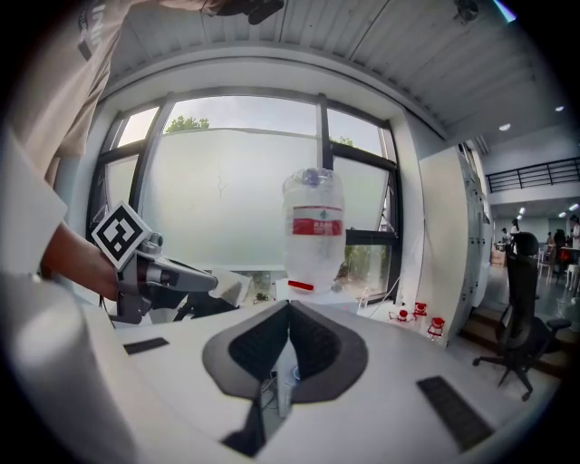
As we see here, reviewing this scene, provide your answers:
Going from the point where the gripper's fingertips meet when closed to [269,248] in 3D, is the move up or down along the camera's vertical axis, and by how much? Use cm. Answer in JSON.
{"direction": "down", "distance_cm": 7.8}

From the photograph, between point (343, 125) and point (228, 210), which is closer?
point (228, 210)

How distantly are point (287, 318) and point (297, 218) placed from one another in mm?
390

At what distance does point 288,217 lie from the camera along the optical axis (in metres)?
0.498

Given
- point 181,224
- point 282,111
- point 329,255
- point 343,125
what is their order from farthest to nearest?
point 343,125, point 282,111, point 181,224, point 329,255

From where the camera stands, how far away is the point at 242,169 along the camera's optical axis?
1.032 m

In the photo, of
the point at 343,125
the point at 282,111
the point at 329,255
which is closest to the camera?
the point at 329,255

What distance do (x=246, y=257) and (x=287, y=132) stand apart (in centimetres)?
116.4

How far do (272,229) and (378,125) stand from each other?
6.132 feet

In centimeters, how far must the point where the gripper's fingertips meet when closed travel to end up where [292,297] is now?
40.7

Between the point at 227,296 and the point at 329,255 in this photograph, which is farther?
the point at 329,255

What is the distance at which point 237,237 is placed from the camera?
3.405ft

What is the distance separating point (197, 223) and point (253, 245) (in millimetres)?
498

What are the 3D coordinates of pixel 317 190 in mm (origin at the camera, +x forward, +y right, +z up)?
(457, 93, 145)

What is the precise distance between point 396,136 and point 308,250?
1.852 metres

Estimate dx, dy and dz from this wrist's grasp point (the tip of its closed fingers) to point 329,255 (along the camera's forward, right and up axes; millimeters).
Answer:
(349, 139, -25)

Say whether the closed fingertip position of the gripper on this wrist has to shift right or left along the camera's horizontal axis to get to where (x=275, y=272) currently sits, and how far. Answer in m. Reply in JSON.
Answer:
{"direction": "left", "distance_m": 0.118}

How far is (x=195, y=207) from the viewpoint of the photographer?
97.2 cm

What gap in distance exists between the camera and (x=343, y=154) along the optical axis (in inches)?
44.77

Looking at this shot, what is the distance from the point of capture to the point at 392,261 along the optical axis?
1.300 m

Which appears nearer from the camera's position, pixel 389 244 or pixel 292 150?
pixel 292 150

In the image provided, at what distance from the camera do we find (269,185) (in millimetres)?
1073

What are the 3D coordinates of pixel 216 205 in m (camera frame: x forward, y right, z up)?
(1.003, -0.597, 0.218)

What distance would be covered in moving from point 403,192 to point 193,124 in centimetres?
225.3

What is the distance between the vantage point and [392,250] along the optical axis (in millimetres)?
1311

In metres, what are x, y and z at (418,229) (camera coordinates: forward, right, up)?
(1.030, 1.220, 0.027)

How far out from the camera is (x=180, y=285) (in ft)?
0.505
